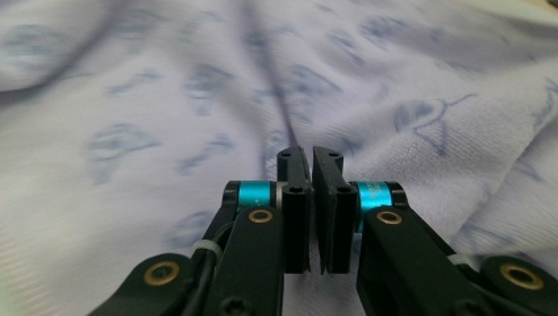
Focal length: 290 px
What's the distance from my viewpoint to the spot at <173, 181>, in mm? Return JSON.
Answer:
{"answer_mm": 125}
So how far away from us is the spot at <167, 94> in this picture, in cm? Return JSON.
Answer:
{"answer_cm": 15.1}
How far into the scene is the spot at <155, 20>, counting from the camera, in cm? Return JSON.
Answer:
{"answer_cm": 18.2}
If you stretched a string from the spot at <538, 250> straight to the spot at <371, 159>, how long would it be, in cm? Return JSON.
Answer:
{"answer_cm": 6.8}
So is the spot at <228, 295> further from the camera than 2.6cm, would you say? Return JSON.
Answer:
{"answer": true}
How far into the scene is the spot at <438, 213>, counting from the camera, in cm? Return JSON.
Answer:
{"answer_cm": 10.5}
